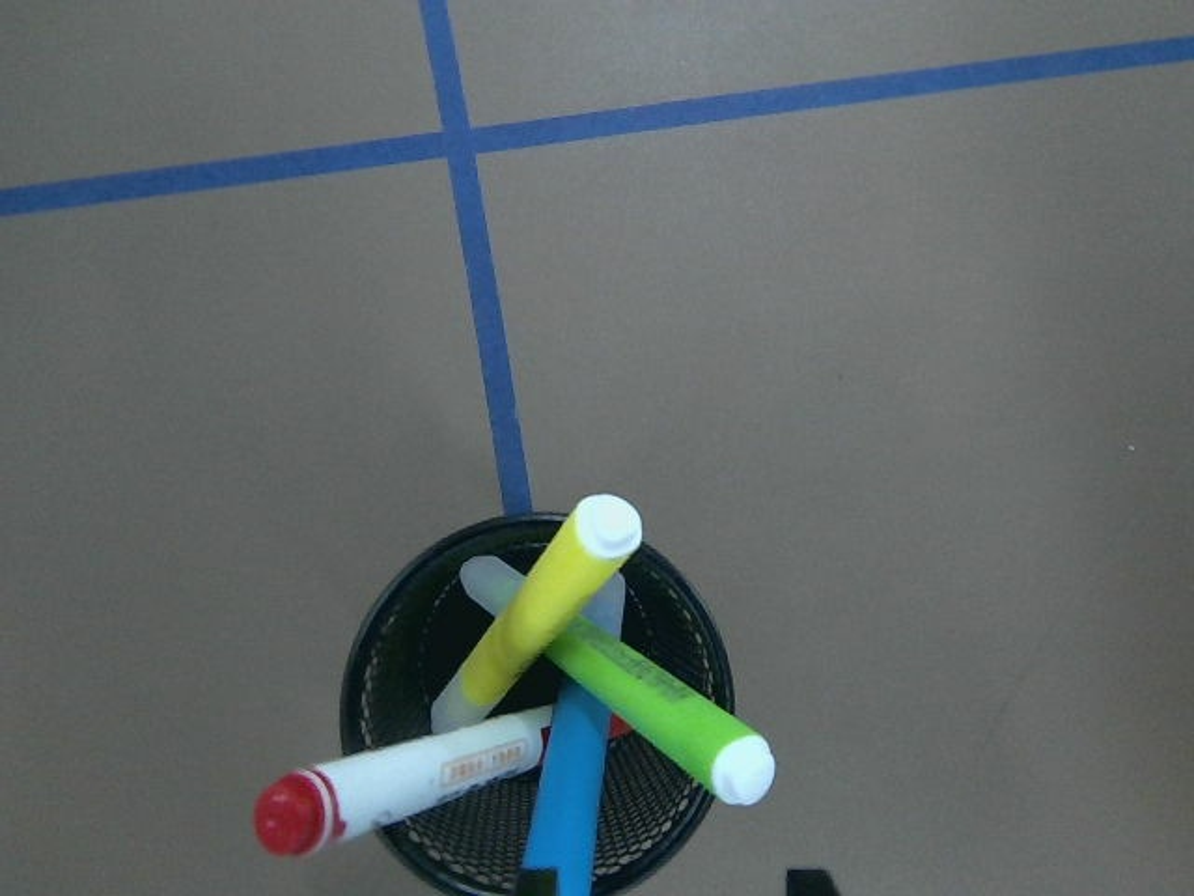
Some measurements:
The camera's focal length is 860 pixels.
1. If a card slides sideways across the lens and the green pen at (657, 710) is still visible after the red-ended pen at (402, 786) is hidden, which side did the card come from, right or left?
Left
2. If the blue pen at (569, 794) is dragged toward the cup, which side of the blue pen at (569, 794) trails, right or left?
Right
3. Is it untrue that the green pen at (657, 710) is not right of the cup?
Yes
4. Suppose the photo is turned upside down. Does the blue pen at (569, 794) end up nearer the bottom than the yellow pen at (545, 602)?
No
